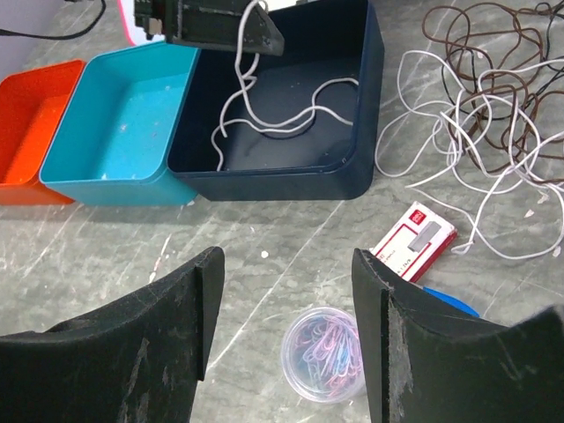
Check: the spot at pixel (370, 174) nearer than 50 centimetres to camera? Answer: yep
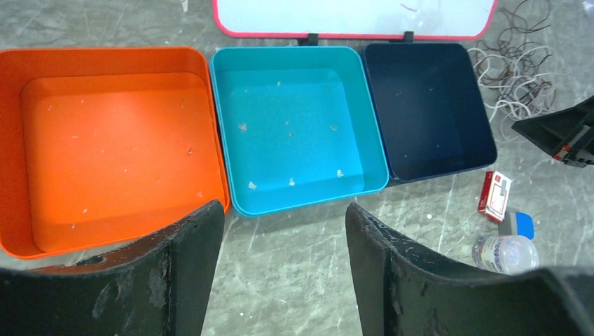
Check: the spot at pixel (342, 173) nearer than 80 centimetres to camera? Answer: yep
